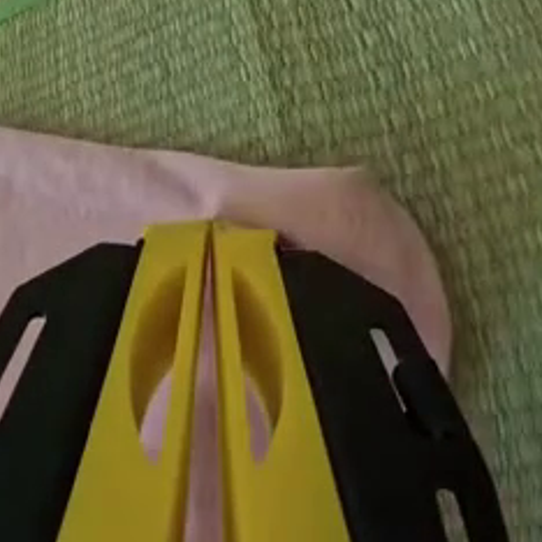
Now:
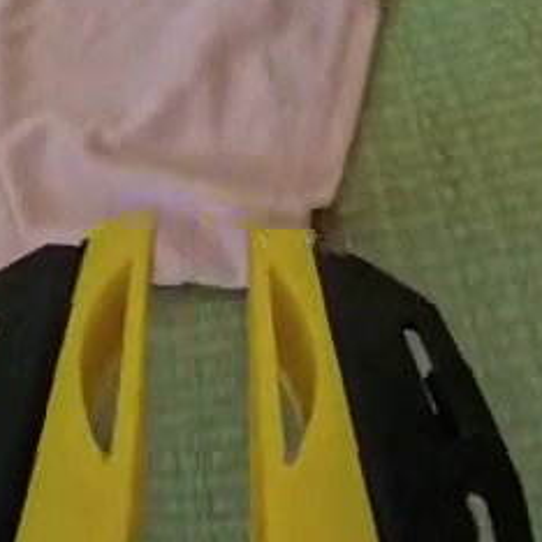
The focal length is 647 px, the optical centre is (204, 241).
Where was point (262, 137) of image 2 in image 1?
out of view
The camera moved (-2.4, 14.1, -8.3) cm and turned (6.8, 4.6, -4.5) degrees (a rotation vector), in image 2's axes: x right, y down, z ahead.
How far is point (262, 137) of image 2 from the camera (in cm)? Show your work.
Same point in image 1: out of view, so can't triangulate
Depth: about 22.2 cm
